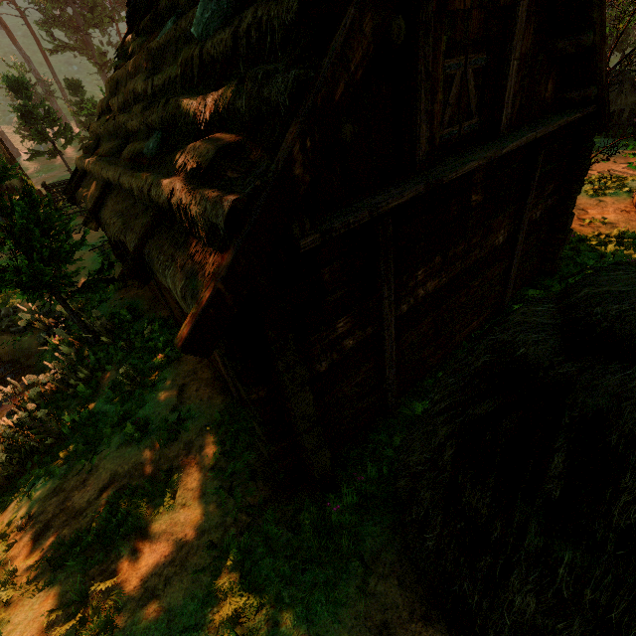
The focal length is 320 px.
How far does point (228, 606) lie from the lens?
345 cm

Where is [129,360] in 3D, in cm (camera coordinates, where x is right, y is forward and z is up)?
(-529, 893, -119)

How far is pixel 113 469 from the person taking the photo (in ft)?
18.7

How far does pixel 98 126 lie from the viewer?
894 centimetres

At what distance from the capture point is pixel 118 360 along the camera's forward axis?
29.9ft

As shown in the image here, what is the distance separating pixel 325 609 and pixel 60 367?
356 inches

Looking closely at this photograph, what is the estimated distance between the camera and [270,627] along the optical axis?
324cm

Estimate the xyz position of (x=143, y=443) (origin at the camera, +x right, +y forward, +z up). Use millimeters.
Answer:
(-3297, 6012, -2377)

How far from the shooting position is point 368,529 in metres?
3.92

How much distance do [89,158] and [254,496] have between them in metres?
10.1

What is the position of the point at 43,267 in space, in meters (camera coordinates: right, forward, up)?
(-6.82, 7.89, 1.25)

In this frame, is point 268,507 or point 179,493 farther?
point 179,493

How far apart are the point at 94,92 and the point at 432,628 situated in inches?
3388

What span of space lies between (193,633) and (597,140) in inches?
968

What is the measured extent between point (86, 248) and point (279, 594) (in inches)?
760

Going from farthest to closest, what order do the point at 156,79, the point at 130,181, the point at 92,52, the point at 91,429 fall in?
the point at 92,52 → the point at 91,429 → the point at 156,79 → the point at 130,181

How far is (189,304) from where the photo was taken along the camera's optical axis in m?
3.02

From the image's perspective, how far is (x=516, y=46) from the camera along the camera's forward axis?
4.44m

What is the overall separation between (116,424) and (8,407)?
5787mm

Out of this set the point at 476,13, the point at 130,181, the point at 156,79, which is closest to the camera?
the point at 476,13

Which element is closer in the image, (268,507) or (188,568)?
(188,568)

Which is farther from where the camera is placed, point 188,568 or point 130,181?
point 130,181

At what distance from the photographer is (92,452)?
6445mm
